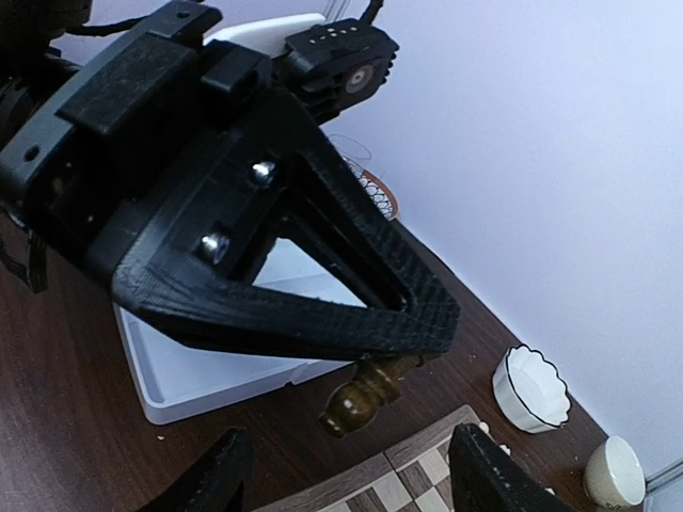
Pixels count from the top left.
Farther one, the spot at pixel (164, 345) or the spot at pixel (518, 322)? spot at pixel (518, 322)
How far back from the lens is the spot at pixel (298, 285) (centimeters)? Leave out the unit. 43.4
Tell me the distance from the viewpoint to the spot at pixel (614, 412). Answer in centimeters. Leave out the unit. 50.4
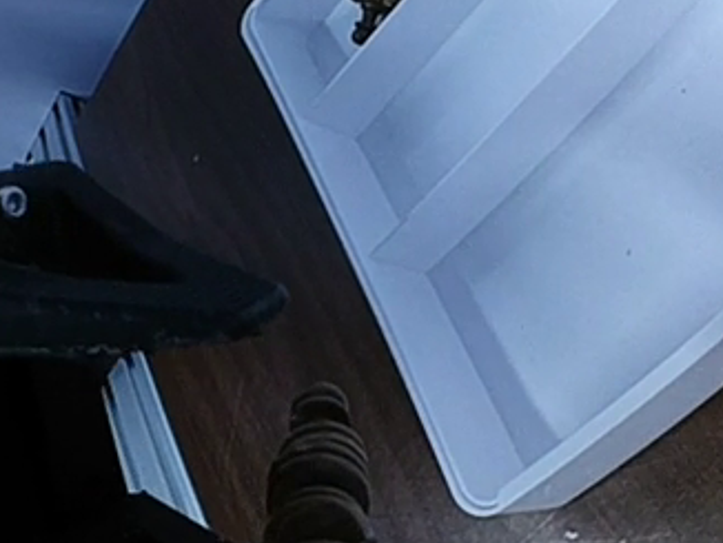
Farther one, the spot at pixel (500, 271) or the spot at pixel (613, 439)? spot at pixel (500, 271)
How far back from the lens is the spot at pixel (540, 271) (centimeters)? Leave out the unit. 25.4
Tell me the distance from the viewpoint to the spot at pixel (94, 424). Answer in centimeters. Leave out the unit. 16.7
